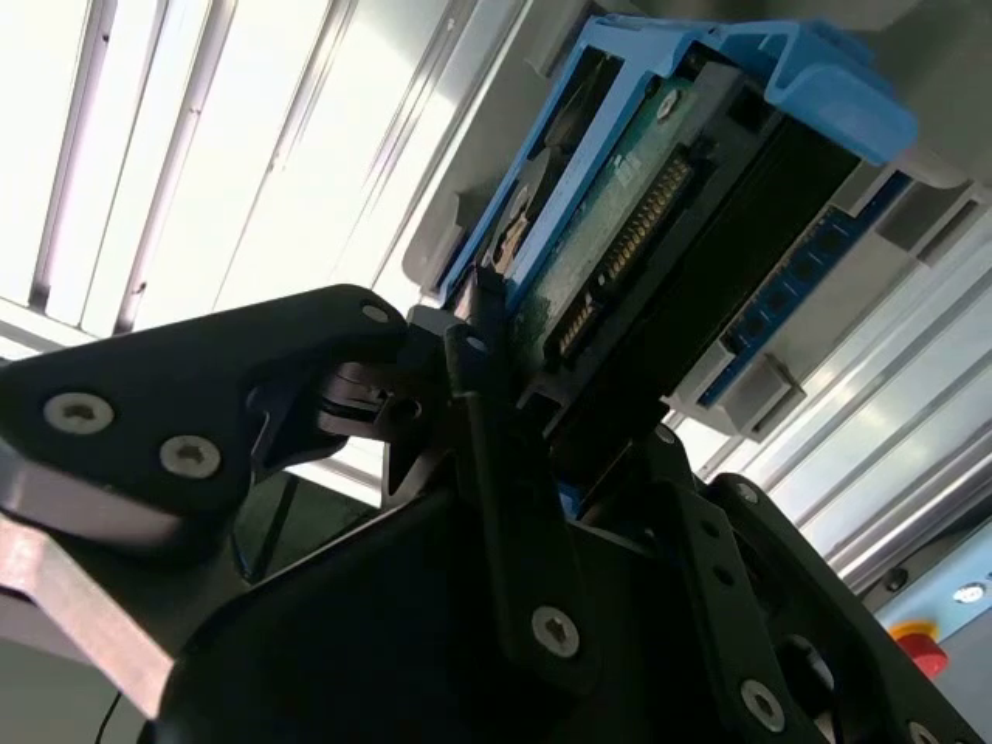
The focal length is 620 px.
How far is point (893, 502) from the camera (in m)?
0.379
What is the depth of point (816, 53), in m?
0.085
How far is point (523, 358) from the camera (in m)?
0.123
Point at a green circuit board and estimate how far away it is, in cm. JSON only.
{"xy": [645, 146], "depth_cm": 11.3}
